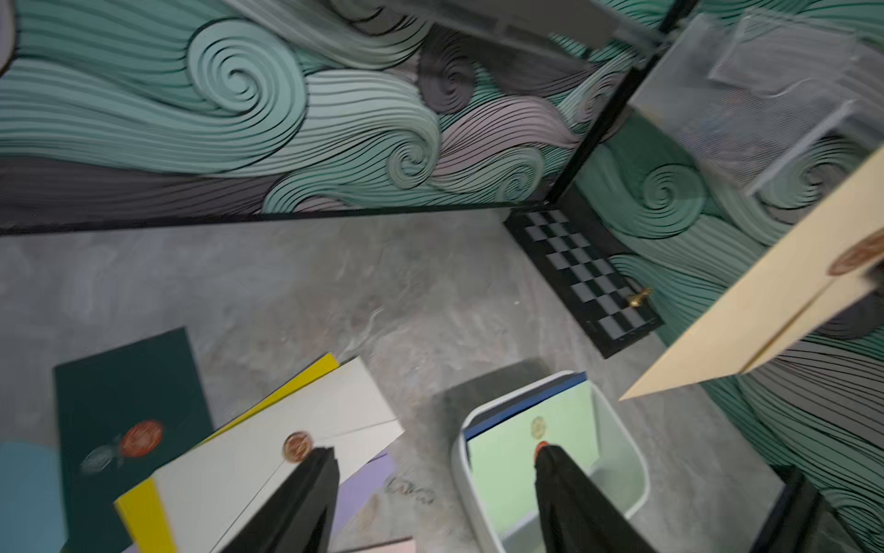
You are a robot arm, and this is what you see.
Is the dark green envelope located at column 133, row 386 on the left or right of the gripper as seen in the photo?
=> Left, I think.
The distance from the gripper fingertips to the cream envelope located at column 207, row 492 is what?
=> Around 33.0 cm, I'd say.
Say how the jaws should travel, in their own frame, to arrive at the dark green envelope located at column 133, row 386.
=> You'd move 32.0 cm left, 15.2 cm down and 18.3 cm forward.
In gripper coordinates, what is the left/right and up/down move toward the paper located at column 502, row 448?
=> Aligning the claw with the paper located at column 502, row 448 in the tool frame takes 7.5 cm right and 23.2 cm down.
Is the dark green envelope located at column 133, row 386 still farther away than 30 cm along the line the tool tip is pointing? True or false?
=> false
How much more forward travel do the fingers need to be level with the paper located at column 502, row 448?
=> About 17.4 cm.
